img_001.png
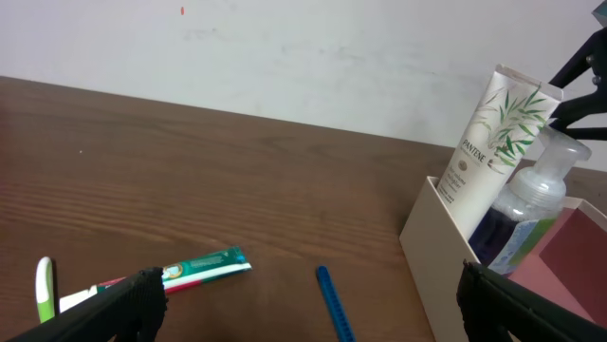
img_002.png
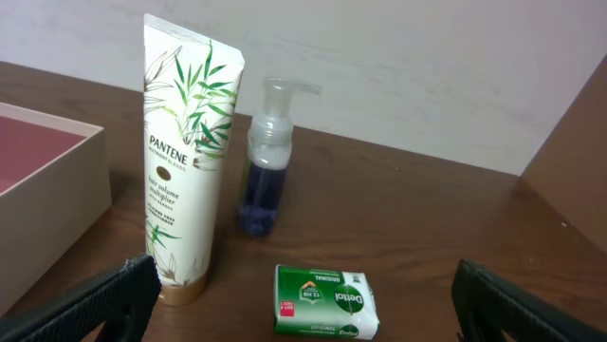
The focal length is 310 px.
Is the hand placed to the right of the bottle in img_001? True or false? false
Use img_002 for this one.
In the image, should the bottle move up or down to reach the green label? down
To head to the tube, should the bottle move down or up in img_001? up
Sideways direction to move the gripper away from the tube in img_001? left
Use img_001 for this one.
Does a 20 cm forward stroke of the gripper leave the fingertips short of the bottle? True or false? false
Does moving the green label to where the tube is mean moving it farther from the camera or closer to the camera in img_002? closer
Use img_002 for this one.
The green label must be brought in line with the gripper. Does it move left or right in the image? left
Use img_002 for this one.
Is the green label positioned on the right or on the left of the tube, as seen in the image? right
